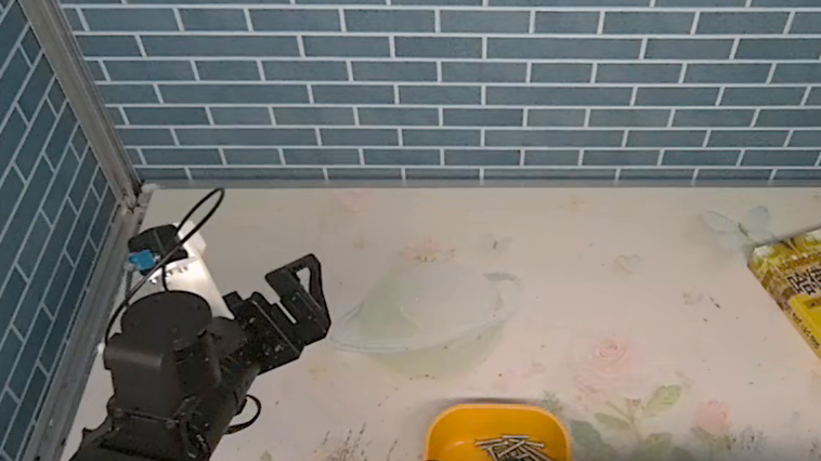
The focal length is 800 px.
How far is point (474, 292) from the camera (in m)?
1.102
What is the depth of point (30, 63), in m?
1.016
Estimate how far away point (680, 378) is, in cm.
102.3
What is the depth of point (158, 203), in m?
1.219
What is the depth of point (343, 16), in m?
1.049
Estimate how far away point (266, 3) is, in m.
1.032
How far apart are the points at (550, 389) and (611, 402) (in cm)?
7.7
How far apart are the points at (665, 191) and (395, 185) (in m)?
0.428
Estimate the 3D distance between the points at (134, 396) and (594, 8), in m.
0.761
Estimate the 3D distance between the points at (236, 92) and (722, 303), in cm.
74.5
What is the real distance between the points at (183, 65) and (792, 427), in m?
0.934
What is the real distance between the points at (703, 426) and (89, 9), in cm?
94.5
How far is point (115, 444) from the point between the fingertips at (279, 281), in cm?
22.5
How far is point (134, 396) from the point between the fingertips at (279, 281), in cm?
22.9
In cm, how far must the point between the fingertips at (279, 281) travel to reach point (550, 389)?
41.6
